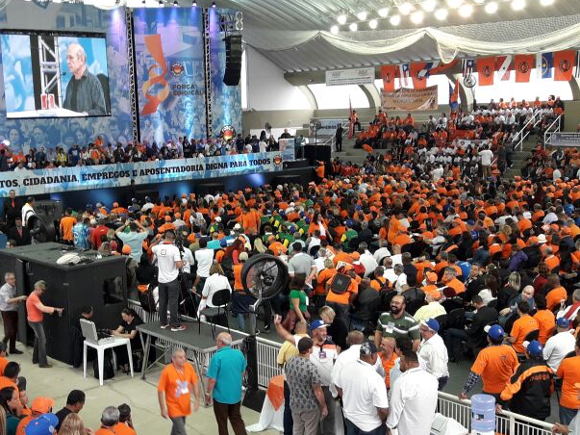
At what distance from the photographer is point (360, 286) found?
32.1ft

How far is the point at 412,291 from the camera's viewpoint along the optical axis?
9.53 meters

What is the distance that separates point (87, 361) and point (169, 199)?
8.01 m

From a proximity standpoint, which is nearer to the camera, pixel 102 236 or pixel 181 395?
pixel 181 395

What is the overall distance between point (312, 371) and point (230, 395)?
36.3 inches

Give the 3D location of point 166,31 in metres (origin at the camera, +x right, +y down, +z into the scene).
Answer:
(-5.09, -7.69, 29.10)

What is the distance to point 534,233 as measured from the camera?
12970 mm

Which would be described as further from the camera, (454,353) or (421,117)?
(421,117)

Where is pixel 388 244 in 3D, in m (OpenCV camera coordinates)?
(1.80, 0.52, 13.45)

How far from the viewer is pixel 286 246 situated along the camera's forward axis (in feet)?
40.5

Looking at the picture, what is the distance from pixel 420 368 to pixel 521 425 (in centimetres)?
116

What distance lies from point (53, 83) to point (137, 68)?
12.5ft

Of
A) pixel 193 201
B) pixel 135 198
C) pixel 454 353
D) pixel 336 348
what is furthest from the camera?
pixel 135 198

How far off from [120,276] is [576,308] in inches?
238

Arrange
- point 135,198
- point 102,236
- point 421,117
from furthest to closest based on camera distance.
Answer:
point 421,117
point 135,198
point 102,236

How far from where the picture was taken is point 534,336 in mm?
7900

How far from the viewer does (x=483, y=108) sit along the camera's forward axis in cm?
3198

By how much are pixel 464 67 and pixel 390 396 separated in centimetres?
2357

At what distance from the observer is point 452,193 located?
18022 mm

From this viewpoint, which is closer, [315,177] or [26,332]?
[26,332]

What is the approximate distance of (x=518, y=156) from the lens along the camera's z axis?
27.0 metres

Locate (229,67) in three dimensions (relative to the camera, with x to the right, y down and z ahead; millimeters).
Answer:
(-2591, -6344, 30139)

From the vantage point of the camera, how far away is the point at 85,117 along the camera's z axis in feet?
87.9
